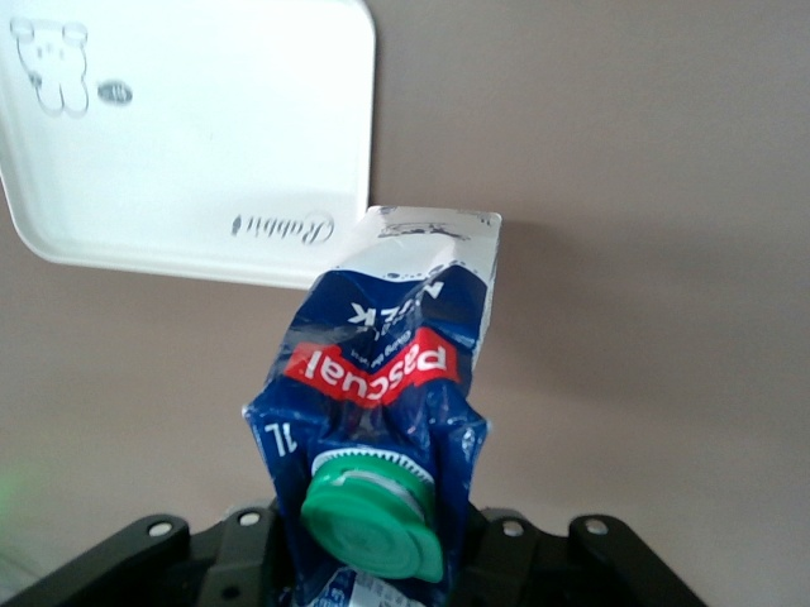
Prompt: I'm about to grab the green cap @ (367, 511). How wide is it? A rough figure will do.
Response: About 31 mm.

